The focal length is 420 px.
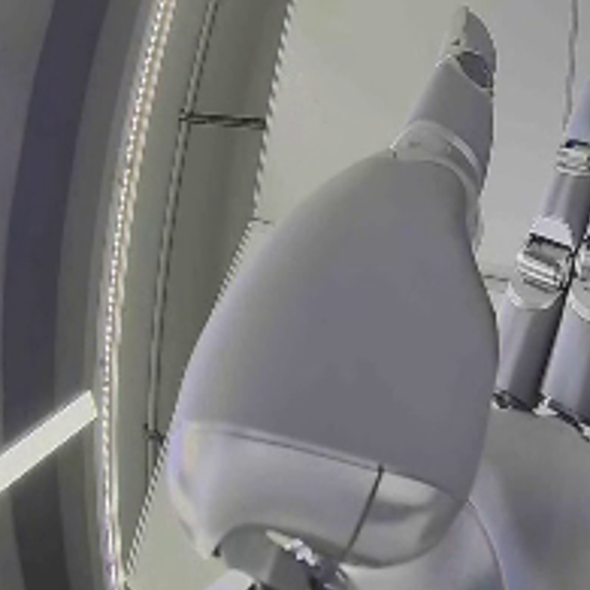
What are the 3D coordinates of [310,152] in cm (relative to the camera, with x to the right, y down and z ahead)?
(3.2, -29.2, 105.7)

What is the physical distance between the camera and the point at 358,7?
0.92 meters

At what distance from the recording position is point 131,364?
1.77 metres

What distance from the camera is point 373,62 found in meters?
0.91

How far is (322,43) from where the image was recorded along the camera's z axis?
993 millimetres

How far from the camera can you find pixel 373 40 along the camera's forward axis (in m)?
0.90

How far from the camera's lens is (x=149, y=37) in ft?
4.92

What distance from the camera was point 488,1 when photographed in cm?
71.9

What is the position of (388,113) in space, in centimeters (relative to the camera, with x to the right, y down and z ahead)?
(20.9, -33.9, 90.4)

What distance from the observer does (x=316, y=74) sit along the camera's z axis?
3.332ft

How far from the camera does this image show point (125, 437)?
1800 mm

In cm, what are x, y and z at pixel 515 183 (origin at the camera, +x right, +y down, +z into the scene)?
(45.4, -17.9, 75.3)
